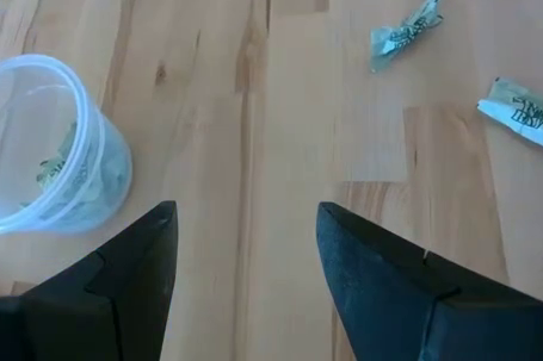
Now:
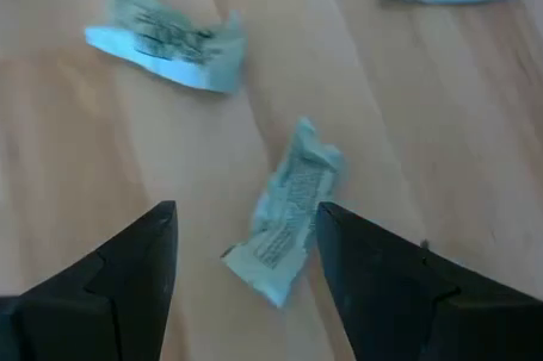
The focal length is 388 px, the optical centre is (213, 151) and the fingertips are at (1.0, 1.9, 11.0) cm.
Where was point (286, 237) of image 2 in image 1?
out of view
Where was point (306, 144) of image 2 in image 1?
out of view
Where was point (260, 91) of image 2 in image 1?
out of view
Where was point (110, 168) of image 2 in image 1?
[474, 183]
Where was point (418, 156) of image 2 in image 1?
out of view
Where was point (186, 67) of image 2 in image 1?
out of view
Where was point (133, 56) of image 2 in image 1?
[507, 121]
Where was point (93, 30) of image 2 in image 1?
[484, 101]
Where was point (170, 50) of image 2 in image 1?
[536, 122]
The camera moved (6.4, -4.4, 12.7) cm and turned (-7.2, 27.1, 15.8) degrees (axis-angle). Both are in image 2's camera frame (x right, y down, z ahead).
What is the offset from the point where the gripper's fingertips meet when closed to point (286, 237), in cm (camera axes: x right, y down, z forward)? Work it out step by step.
Same point in image 1: out of view, so can't triangulate
Depth ≈ 12.6 cm
Right of the camera = (x - centre x) × depth / focal length = (286 - 213) × 12.6 / 388 = 2.4 cm
Down from the camera = (y - centre y) × depth / focal length = (237 - 151) × 12.6 / 388 = 2.8 cm
Offset = (right, down, depth) - fingertips = (2.4, 2.8, 12.6) - (1.0, 1.9, 11.0) = (1.4, 0.9, 1.6) cm
If I closed now, would that point be between the fingertips? maybe
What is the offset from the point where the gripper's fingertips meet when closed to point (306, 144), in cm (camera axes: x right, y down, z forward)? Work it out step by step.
Same point in image 1: out of view, so can't triangulate
Depth ≈ 12.7 cm
Right of the camera = (x - centre x) × depth / focal length = (306 - 213) × 12.7 / 388 = 3.0 cm
Down from the camera = (y - centre y) × depth / focal length = (144 - 151) × 12.7 / 388 = -0.2 cm
Offset = (right, down, depth) - fingertips = (3.0, -0.2, 12.7) - (1.0, 1.9, 11.0) = (2.0, -2.1, 1.7) cm
If I closed now, would that point be between the fingertips? no
